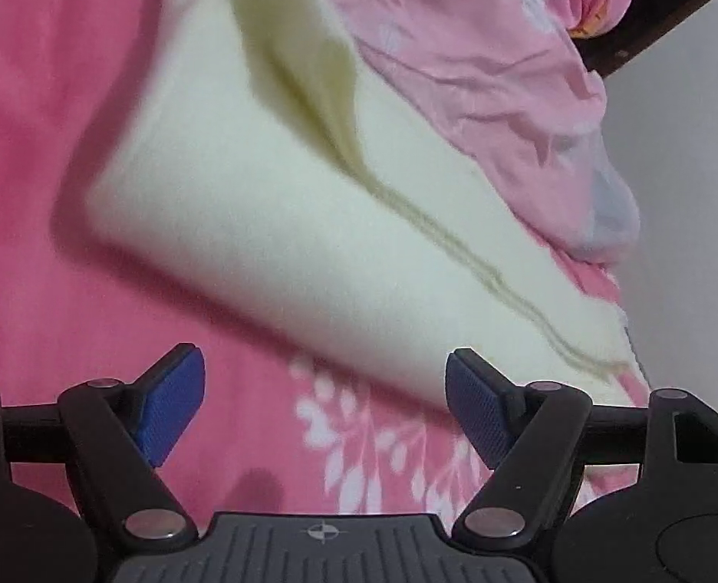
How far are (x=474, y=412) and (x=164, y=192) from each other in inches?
4.53

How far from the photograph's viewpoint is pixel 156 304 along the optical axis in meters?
0.184

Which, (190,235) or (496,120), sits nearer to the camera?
(190,235)

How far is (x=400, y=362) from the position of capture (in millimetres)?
239

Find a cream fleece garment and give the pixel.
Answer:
[293, 195]

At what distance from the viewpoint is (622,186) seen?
2.968 ft

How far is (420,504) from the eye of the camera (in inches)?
9.38

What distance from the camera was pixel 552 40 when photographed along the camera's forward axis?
68.8cm

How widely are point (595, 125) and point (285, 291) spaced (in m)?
0.706

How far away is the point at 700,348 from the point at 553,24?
1.188m

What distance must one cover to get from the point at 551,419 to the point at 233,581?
0.058 meters

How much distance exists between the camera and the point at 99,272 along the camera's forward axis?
172 millimetres

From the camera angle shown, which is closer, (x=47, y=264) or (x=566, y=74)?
(x=47, y=264)

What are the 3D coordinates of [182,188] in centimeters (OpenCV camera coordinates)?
(-5.6, -3.2, 17.5)

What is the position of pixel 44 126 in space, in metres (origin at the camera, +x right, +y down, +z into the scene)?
(-0.111, -0.056, 0.176)

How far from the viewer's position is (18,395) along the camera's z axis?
0.132 meters

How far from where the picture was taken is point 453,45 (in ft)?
2.005

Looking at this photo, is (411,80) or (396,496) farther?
(411,80)
